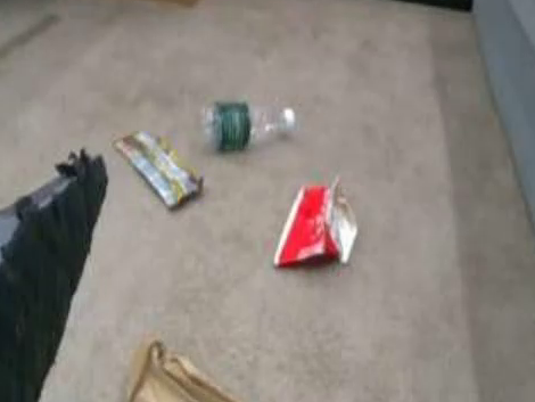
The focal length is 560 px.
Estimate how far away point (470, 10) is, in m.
1.75
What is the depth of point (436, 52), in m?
1.45
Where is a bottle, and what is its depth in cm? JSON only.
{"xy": [231, 126], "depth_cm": 95.1}
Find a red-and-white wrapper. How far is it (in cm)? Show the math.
Location: (322, 229)
Edges: (285, 224), (355, 221)
Span in pixels = √((355 − 285)² + (224 − 221)²) = 70 px
Real span ≈ 10.4 cm
Distance from the camera = focal length × real span ÷ span in pixels = 560 × 10.4 ÷ 70 = 83.2 cm
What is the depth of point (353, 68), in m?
1.31
